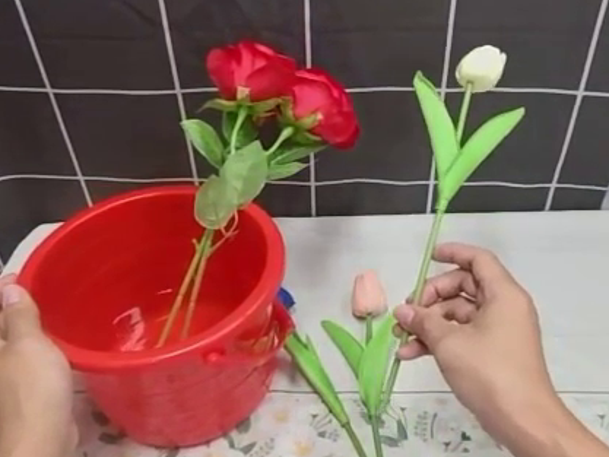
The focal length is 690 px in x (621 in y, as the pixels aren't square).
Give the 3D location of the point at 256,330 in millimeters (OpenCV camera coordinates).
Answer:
(-35, 82, 522)

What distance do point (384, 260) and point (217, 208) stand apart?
236 mm

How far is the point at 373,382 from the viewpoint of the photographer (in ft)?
1.87

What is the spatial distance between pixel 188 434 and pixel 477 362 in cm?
26.9

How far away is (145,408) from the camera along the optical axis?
1.789 feet

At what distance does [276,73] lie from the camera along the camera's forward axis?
538 mm

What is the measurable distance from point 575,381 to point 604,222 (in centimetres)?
20.7

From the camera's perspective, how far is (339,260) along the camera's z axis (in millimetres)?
710

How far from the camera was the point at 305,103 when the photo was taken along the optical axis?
566mm

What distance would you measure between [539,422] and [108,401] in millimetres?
321

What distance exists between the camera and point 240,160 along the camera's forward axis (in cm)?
53.4

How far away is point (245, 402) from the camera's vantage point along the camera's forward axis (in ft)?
1.85

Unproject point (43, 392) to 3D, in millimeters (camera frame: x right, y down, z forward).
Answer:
(-153, 106, 421)

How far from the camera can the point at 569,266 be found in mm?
670

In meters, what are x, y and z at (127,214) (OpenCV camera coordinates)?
(-0.141, -0.013, 0.552)

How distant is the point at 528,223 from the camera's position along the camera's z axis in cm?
71.7
